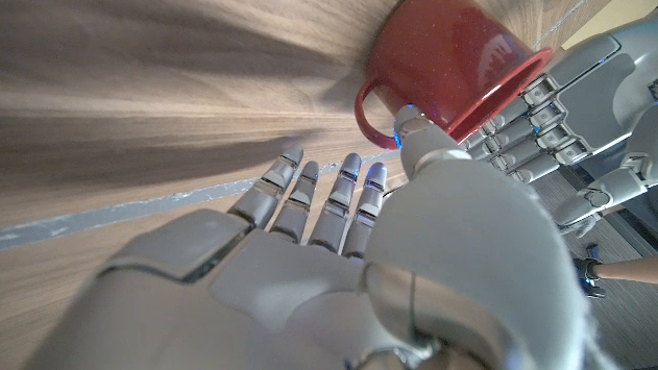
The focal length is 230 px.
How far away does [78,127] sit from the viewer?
0.309 feet

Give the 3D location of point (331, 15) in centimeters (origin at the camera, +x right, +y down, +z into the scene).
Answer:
(0.1, -7.9, 11.9)

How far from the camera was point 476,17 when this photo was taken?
11.8 cm

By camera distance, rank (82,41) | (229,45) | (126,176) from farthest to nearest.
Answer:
(126,176) > (229,45) > (82,41)

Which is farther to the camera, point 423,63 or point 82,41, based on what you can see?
point 423,63

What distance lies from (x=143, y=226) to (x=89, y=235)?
0.086 ft

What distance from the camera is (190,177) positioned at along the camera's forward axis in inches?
5.97

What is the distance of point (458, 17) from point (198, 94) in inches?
5.25

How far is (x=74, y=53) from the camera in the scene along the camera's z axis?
0.254ft

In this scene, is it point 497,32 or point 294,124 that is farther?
point 294,124

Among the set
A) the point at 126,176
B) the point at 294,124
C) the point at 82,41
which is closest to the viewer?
the point at 82,41

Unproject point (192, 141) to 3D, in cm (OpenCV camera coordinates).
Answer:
(-7.5, -2.2, 13.0)

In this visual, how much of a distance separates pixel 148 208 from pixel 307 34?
139mm

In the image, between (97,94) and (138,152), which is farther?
(138,152)

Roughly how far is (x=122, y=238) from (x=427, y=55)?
0.217m

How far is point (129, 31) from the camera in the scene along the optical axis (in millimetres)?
81

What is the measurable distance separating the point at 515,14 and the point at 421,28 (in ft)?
0.657

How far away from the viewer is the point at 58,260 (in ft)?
0.464

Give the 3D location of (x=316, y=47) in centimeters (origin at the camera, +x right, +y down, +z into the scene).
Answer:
(-0.7, -6.9, 12.9)

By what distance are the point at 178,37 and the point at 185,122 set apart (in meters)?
0.040

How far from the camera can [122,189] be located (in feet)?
0.420

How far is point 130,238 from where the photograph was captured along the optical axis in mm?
163

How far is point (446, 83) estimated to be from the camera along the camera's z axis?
0.119 meters
